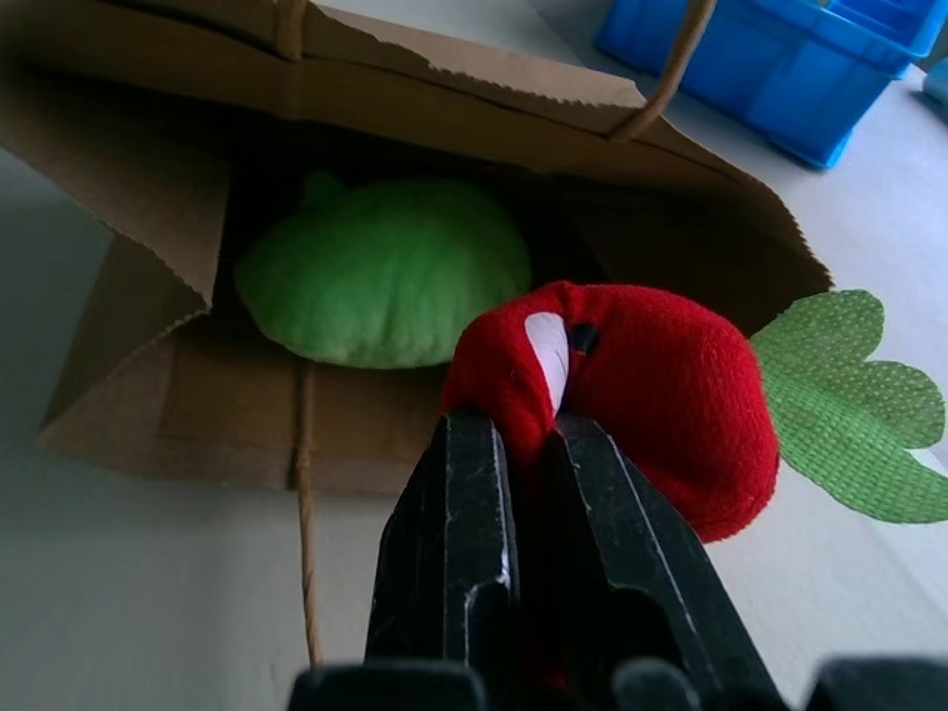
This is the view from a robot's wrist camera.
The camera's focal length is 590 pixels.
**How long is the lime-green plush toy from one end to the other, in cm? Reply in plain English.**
9.4 cm end to end.

